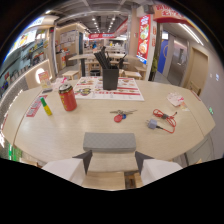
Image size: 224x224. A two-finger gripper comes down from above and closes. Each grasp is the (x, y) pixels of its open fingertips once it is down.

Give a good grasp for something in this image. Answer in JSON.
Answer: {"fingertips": [[56, 96], [75, 89]]}

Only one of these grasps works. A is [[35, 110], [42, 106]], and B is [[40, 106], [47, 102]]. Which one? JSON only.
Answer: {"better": "B", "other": "finger_hits_object"}

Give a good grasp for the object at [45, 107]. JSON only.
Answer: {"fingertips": [[41, 107], [47, 100]]}

